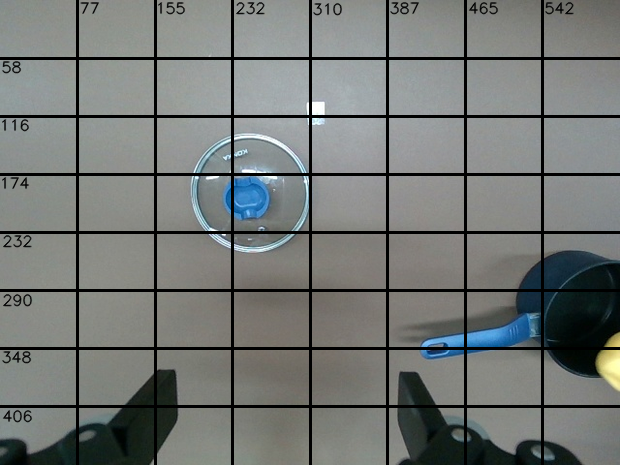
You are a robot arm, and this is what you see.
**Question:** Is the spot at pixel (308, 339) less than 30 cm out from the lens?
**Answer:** No.

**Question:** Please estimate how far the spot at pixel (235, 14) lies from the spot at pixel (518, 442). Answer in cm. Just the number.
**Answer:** 80.2

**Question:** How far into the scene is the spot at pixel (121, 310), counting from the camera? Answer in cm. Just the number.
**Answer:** 58.1

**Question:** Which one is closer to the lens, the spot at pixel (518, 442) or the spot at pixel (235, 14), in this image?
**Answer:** spot at pixel (235, 14)

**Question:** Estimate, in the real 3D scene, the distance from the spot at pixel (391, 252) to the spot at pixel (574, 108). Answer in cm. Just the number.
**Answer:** 32.9

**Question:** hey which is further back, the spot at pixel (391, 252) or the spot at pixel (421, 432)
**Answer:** spot at pixel (391, 252)

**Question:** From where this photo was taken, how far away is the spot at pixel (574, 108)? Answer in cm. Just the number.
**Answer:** 52.6

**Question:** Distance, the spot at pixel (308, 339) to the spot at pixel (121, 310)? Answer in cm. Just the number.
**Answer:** 29.7

